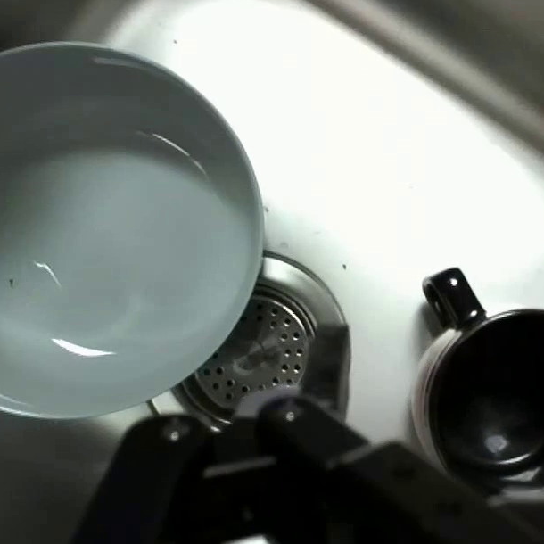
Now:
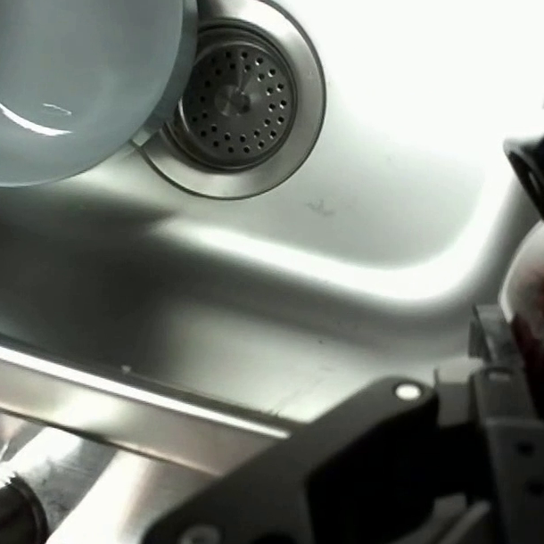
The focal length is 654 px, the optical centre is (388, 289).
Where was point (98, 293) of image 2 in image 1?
[45, 523]
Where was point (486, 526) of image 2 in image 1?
on the gripper
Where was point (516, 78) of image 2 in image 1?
hidden
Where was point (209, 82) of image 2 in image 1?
[244, 341]
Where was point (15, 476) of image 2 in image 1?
out of view
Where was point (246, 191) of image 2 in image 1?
hidden
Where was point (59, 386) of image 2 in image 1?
out of view
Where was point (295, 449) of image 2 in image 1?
on the gripper
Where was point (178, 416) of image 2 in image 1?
out of view
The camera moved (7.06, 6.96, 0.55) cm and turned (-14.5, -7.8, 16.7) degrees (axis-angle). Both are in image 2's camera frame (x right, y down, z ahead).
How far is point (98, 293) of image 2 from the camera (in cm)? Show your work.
In image 1: (45, 523)
Lens distortion: small
Corrected for the turn = (45, 523) rotated by (14.5, 7.8, -16.7) degrees = (218, 408)
Disparity in x = 218 - 98 = 120 px
Pixels from centre = 218 - 388 = -170 px
Depth = (focal length * move right - pixels from centre * move ahead) / disparity = (654 * 7.06 - (-170) * 0.55) / 120 = (4617.24 - (-93.5)) / 120 = 4710.74 / 120 = 39.3 cm
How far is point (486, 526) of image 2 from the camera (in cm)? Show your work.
In image 1: it moves with the camera, so can't triangulate
Estimated depth ≈ 9.0 cm
